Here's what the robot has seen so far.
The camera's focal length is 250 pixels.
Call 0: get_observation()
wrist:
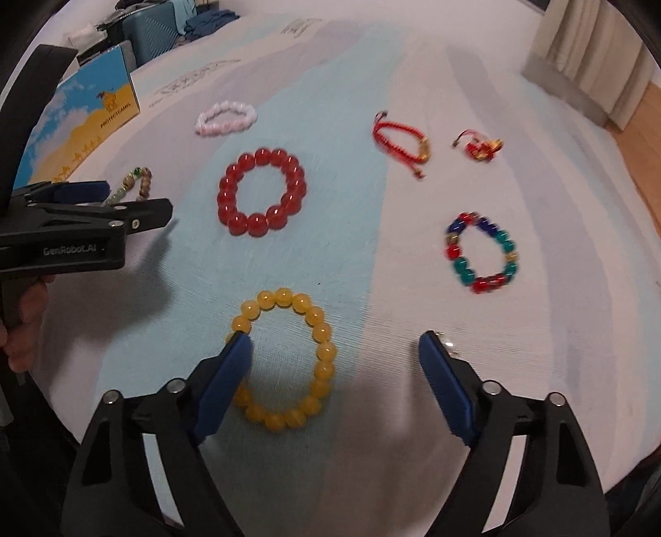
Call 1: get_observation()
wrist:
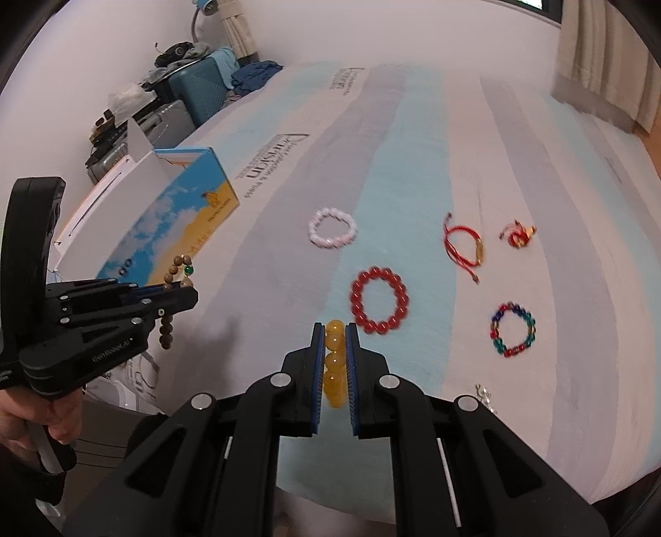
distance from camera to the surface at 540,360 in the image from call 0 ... 13 centimetres
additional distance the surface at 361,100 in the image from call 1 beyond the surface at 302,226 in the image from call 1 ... 31 centimetres
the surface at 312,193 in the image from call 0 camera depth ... 17 centimetres
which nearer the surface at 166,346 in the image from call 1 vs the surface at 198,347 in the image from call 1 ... the surface at 166,346 in the image from call 1
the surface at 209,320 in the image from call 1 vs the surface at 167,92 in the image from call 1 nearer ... the surface at 209,320 in the image from call 1
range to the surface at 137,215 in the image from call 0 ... 10 centimetres
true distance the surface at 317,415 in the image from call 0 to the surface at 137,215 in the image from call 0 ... 14 centimetres
